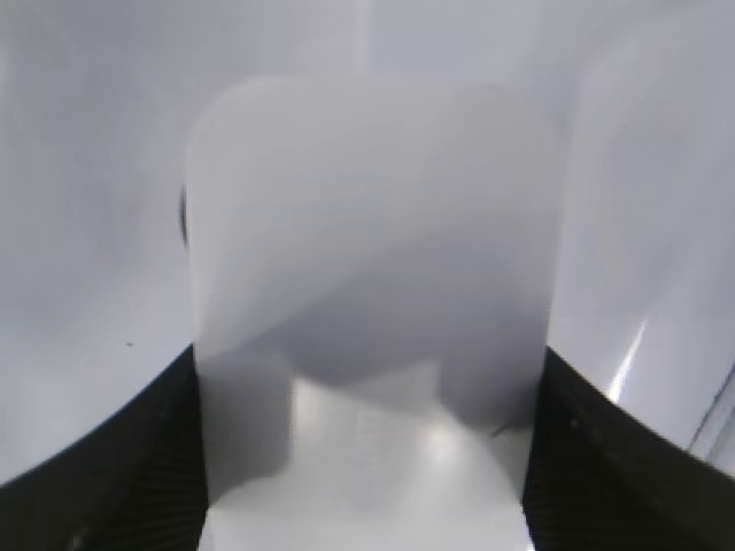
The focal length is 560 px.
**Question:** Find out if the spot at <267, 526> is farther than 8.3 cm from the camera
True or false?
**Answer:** true

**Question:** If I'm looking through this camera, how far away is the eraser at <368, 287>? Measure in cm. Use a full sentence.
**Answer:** The z-distance from the camera to the eraser at <368, 287> is 10.0 cm.

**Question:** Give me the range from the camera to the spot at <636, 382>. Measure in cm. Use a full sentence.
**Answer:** The spot at <636, 382> has a depth from the camera of 24.2 cm.

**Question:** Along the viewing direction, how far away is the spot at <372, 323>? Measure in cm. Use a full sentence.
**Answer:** The spot at <372, 323> appears at a camera distance of 10.2 cm.

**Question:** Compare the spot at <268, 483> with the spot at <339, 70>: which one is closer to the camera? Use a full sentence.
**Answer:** In the depth comparison of the spot at <268, 483> and the spot at <339, 70>, the closer one is the spot at <268, 483>.

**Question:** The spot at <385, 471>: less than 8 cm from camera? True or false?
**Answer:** false

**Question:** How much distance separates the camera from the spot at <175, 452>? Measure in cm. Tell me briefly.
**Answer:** The camera depth at the spot at <175, 452> is 8.7 cm.

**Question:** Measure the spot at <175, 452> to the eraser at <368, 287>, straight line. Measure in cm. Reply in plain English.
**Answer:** Straight-line distance, the spot at <175, 452> to the eraser at <368, 287>: 4.1 cm.

